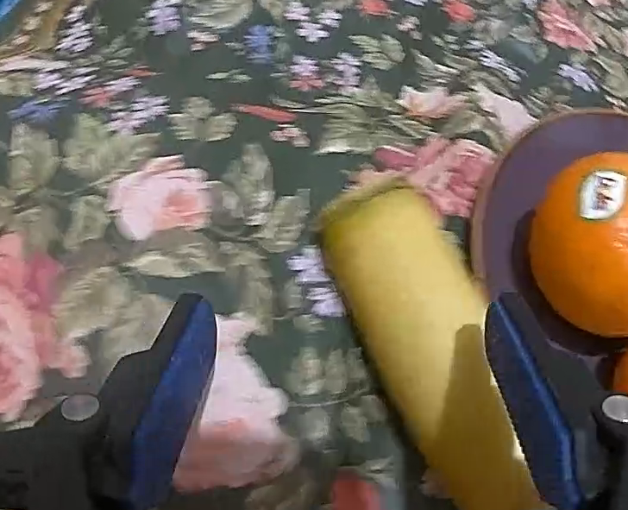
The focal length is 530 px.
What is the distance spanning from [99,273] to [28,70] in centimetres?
12.8

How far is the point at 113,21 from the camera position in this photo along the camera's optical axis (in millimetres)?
280

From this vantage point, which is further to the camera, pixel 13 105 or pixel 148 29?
pixel 148 29

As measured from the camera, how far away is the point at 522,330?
9.7 centimetres

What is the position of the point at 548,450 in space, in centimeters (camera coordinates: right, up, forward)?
(3.6, -3.2, 7.4)

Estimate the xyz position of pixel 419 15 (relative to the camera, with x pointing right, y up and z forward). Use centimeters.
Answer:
(6.3, 14.4, 29.2)

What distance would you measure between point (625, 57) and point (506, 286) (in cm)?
25.7

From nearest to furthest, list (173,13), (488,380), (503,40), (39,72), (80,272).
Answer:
(488,380) → (80,272) → (39,72) → (173,13) → (503,40)

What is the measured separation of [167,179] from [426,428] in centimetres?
11.2

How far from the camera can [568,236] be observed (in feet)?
0.50

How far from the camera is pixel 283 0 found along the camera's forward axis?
0.28m

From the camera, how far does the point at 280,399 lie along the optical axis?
145 millimetres

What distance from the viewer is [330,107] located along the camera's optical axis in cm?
23.5

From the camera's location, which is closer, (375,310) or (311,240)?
(375,310)

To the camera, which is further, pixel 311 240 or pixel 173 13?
pixel 173 13

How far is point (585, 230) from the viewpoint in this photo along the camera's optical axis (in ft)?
0.48

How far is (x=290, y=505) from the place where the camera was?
133 mm

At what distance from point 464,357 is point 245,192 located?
90 millimetres

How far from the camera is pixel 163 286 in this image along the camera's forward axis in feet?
0.49

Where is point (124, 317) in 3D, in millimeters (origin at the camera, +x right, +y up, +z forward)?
(-53, -19, 143)

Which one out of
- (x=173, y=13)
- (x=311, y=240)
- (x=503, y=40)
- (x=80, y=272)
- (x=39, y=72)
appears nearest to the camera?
(x=80, y=272)

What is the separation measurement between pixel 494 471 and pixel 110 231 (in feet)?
0.42

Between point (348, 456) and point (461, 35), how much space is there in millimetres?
254
